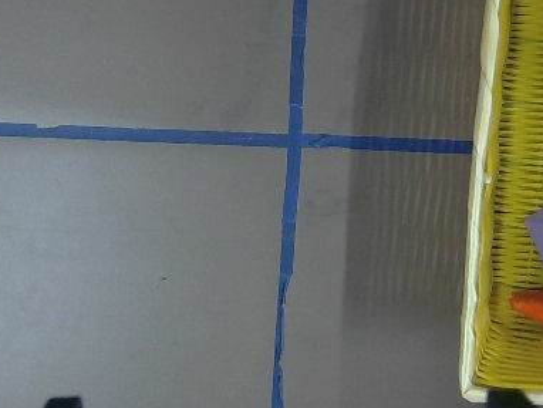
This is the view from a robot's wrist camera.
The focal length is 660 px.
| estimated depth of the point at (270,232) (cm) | 49.5 |
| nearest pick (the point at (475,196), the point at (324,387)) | point at (475,196) |
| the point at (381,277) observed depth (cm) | 50.5 |
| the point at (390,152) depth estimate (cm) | 48.8 |
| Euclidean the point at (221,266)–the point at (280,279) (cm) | 4.6 |
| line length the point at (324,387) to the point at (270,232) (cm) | 12.9 |
